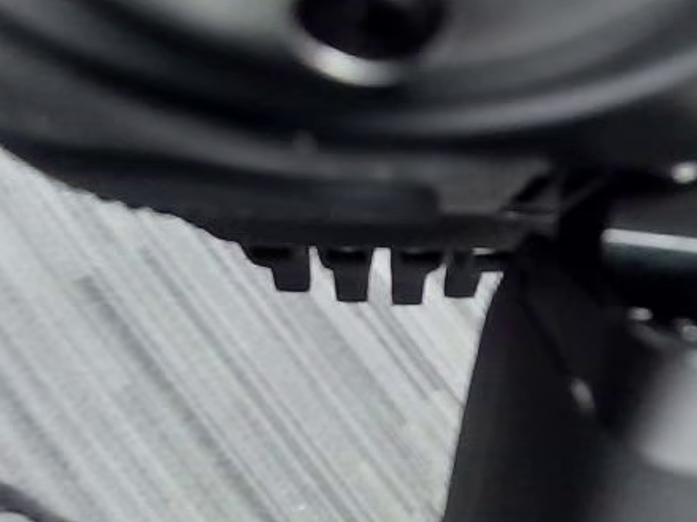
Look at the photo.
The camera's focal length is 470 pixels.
<question>Tell me how far into the scene point (358, 148) sits, measured from the camera. (Unit: centimeters) Digits only.</question>
<answer>4.5</answer>
<question>What's the distance to point (65, 387) from the camera position? (Unit: centimeters) Digits only.</question>
<answer>48.9</answer>
<question>Distance of point (443, 360) from the lens? (Unit: centimeters) Digits only.</question>
<answer>65.7</answer>
<question>Point (105, 351) — depth? (Unit: centimeters) Digits only.</question>
<answer>51.3</answer>
